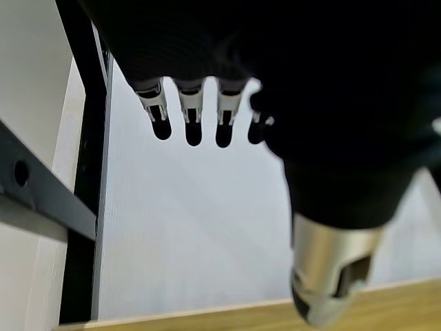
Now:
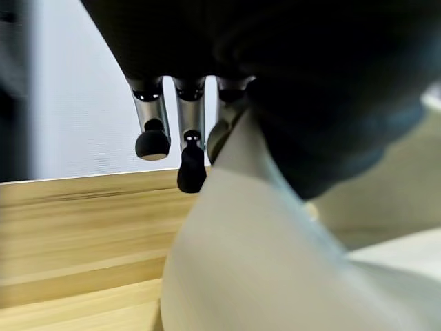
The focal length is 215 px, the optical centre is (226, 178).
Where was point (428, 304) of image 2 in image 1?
out of view
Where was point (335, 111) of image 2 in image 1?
on the gripper
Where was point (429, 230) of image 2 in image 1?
out of view
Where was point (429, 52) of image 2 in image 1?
on the gripper
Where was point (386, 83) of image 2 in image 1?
on the gripper
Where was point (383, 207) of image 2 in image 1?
out of view
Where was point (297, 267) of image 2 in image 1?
out of view
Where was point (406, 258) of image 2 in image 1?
out of view
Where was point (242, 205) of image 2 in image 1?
out of view
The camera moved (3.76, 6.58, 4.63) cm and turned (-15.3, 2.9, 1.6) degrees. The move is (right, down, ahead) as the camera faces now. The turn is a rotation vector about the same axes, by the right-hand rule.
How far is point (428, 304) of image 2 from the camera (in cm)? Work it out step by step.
Match in image 1: out of view, so can't triangulate
Estimated depth ≈ 12.1 cm
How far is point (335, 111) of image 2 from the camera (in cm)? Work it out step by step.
Match in image 1: it moves with the camera, so can't triangulate
Estimated depth ≈ 4.8 cm
